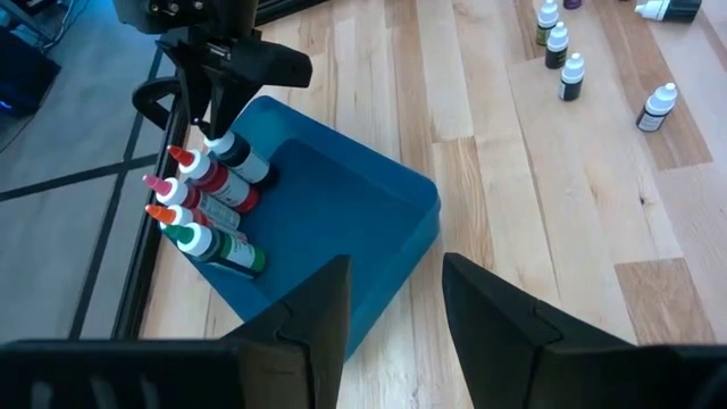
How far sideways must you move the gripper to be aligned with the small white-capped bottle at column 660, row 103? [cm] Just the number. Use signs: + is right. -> 22.3
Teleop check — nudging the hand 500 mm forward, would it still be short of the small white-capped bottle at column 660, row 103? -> no
